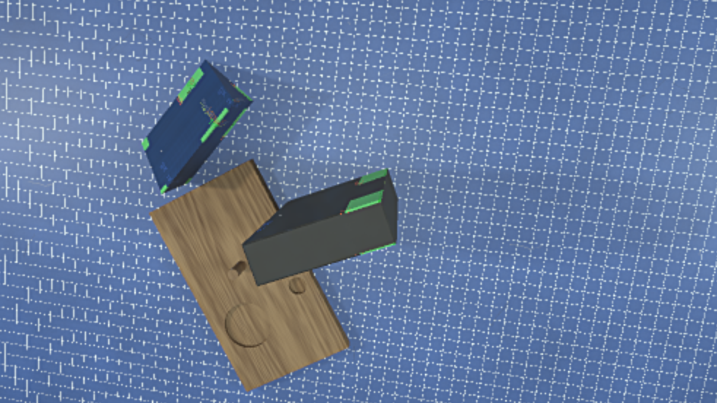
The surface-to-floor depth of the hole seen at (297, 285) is 4 millimetres.
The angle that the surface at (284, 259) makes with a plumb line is 90 degrees.
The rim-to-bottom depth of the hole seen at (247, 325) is 3 millimetres.
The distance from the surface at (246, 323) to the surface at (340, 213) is 161 millimetres.
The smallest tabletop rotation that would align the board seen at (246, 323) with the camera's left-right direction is 63 degrees.
